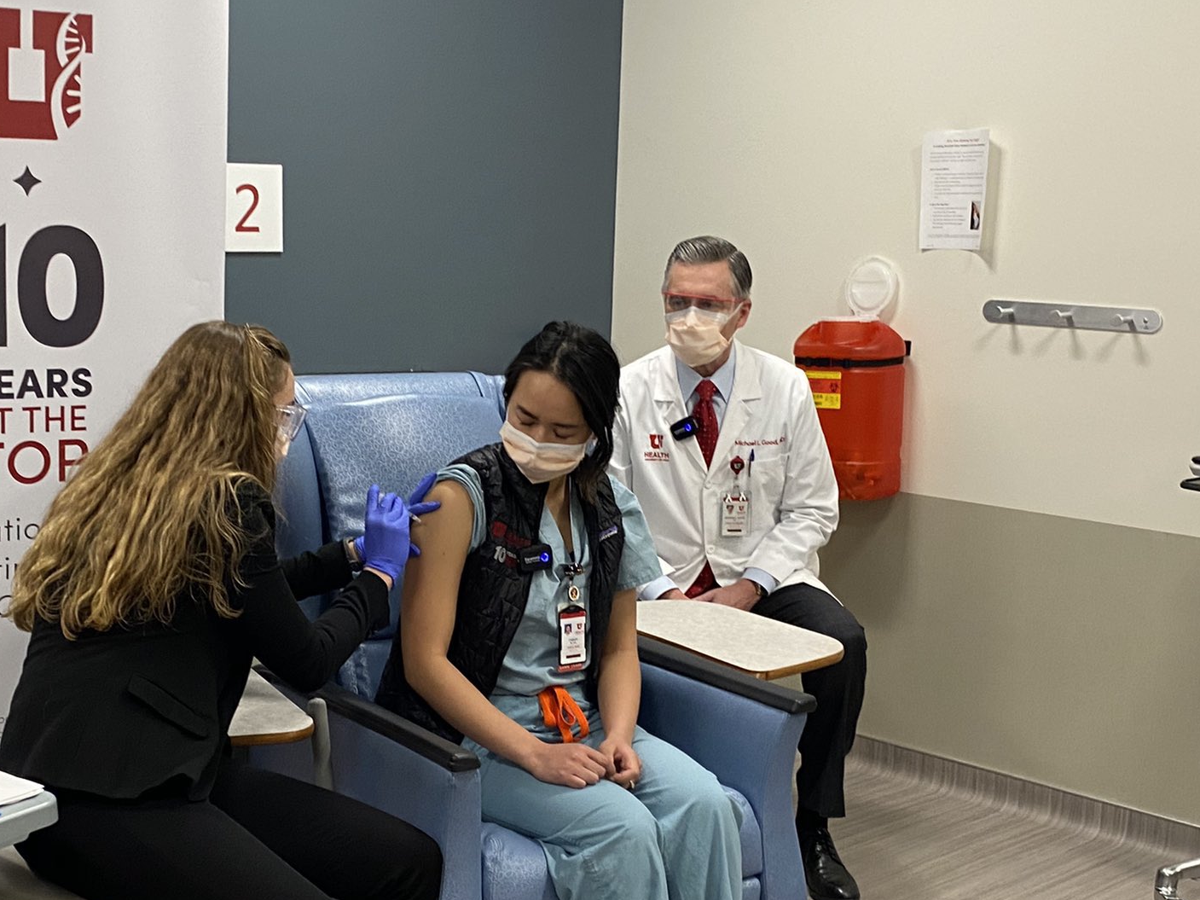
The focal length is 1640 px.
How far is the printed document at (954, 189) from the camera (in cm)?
374.2
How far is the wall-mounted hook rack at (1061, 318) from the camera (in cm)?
357.4
